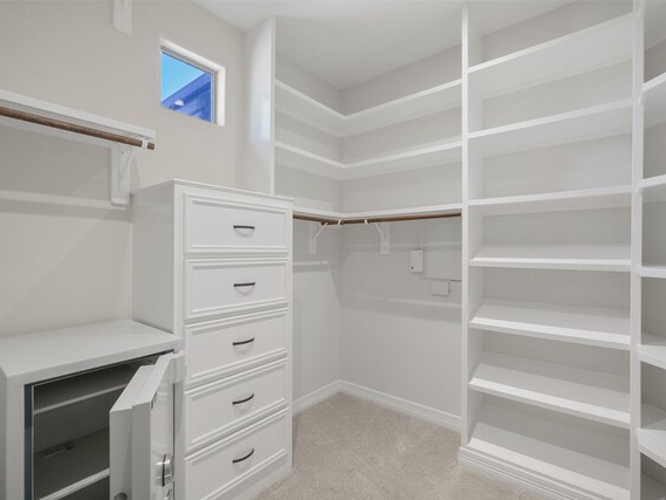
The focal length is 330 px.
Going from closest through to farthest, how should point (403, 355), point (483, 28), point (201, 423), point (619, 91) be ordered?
point (201, 423)
point (619, 91)
point (483, 28)
point (403, 355)

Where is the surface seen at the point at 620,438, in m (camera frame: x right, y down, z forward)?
(1.52, 0.99, 1.69)

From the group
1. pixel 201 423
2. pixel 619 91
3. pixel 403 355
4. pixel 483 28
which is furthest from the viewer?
pixel 403 355

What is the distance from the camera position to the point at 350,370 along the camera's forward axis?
2791 mm

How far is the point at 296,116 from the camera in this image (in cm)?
246

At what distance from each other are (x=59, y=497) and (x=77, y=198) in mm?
1113

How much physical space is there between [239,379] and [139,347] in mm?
500

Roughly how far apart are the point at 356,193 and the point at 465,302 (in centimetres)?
134

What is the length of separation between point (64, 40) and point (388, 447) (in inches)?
105

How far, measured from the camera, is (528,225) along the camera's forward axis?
76.4 inches

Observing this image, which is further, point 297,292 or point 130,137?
point 297,292

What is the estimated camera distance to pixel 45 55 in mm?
1379

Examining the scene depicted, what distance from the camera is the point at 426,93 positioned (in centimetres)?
206

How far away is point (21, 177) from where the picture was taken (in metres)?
1.31

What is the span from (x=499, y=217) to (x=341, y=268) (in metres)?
1.33

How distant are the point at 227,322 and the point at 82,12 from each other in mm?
1521

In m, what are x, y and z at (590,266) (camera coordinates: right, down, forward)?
(1.20, 0.08, 1.50)

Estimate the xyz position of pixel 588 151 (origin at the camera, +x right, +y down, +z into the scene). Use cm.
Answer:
(140, -54, 176)

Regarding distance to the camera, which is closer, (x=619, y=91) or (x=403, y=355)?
(x=619, y=91)

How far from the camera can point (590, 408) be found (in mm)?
1513

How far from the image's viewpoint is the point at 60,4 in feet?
4.62

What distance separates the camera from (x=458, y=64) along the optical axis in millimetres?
2254

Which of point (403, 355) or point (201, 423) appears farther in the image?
point (403, 355)
